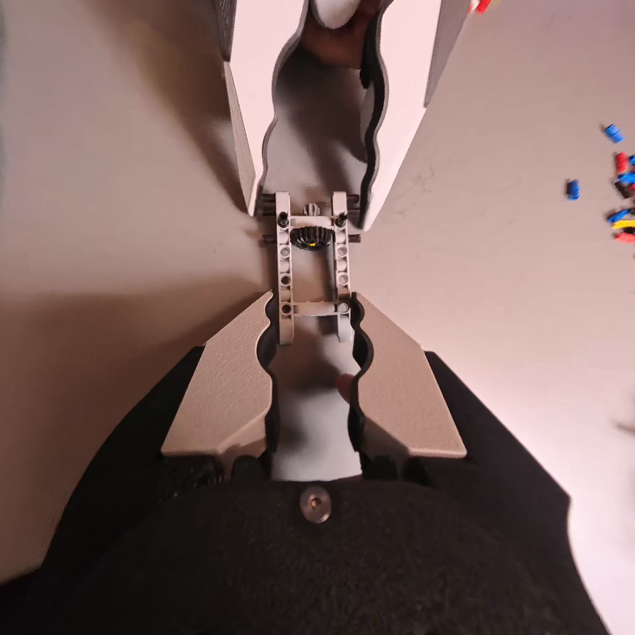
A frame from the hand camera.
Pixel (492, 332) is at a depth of 17.6 cm.
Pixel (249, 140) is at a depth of 12.7 cm.
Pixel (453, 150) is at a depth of 19.2 cm.
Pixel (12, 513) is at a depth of 12.0 cm.
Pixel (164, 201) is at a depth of 15.4 cm.
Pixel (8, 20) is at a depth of 15.4 cm.
